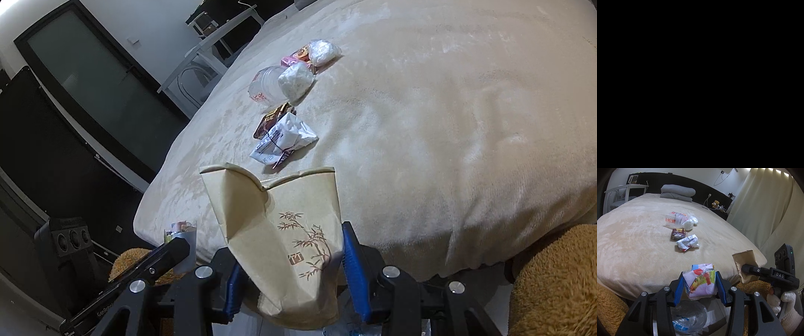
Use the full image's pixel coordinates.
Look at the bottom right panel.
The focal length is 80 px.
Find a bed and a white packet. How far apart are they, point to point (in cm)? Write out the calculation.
Bed: at (635, 245), depth ≈ 18.4 cm
White packet: at (687, 243), depth ≈ 25.7 cm
Offset in the image plane ≈ 15.5 cm
Depth offset = 25.7 - 18.4 = 7.3 cm
Distance = √(offset in the image plane² + depth offset²) = √(15.5² + 7.3²) = 17.1 cm
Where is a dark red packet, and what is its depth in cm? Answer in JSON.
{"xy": [678, 234], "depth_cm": 27.2}
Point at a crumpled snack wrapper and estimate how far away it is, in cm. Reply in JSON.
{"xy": [700, 284], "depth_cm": 10.3}
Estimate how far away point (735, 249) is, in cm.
44.1
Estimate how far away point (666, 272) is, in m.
0.185
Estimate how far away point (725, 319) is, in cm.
52.1
